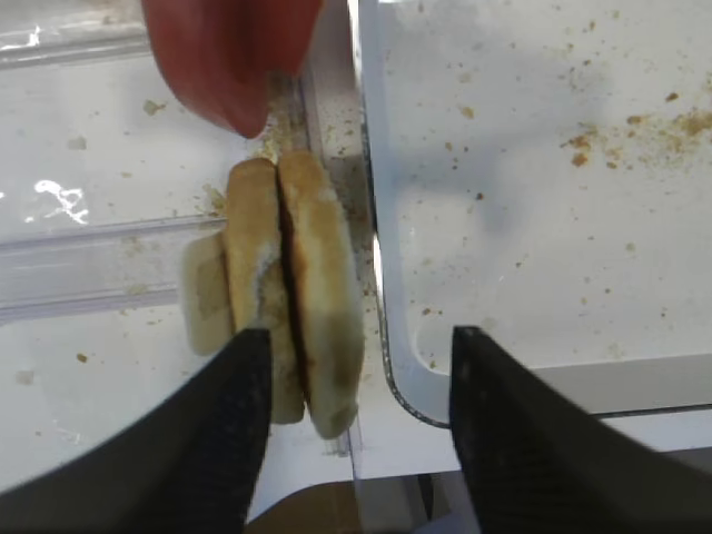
### Does the extended centerline of the gripper come within 4 centimeters of the tray at (534, 221)? Format: JSON
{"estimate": false}

### how far do I still have to push forward to be even with the tray at (534, 221)
(Unit: cm) Format: JSON
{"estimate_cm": 10.6}

